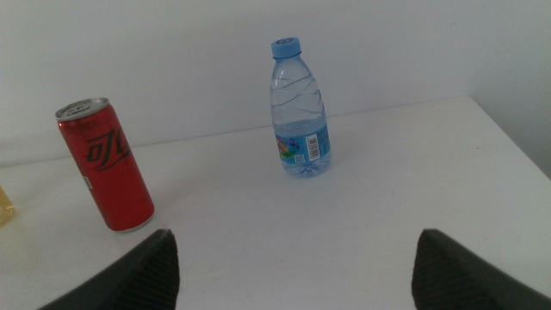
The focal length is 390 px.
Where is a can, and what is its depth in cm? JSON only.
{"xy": [106, 164], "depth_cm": 41.1}
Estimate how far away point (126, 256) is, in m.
0.098
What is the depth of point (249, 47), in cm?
58.9
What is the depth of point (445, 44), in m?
0.572
